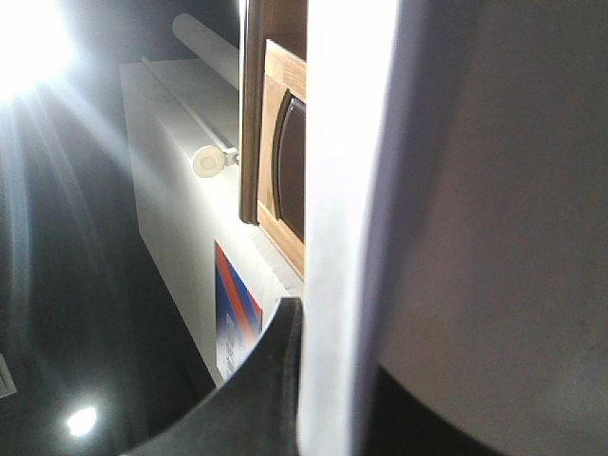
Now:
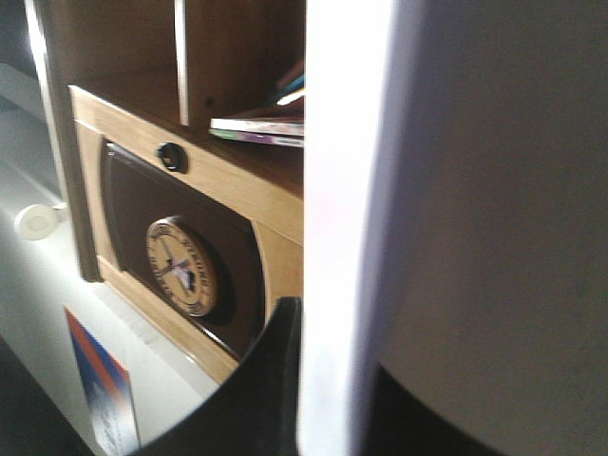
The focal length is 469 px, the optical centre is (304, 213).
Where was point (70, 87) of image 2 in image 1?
[267, 41]
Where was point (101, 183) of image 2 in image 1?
[275, 135]
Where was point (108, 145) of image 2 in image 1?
[291, 100]
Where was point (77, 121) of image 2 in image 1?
[266, 73]
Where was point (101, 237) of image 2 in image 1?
[264, 184]
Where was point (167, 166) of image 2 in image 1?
hidden
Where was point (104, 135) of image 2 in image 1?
[288, 89]
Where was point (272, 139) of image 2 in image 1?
hidden
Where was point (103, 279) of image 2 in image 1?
[258, 223]
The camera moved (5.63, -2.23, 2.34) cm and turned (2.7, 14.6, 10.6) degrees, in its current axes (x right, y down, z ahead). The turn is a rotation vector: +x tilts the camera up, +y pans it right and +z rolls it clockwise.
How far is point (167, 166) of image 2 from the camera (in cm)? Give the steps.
In image 1: hidden, so can't triangulate
Depth ~ 65.1 cm
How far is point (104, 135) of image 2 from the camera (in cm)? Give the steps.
In image 1: (288, 89)
Lens distortion: small
Without the rotation = (288, 89) rotated by (-2.7, -14.6, -10.6) degrees = (144, 124)
Shift in x = 144 - 104 = 40 px
Pixels from centre = 144 - 304 = -160 px
Depth = (focal length * move right - pixels from centre * move ahead) / shift = (469 * 5.63 - (-160) * 2.34) / 40 = (2640.47 - (-374.4)) / 40 = 3014.87 / 40 = 75.4 cm
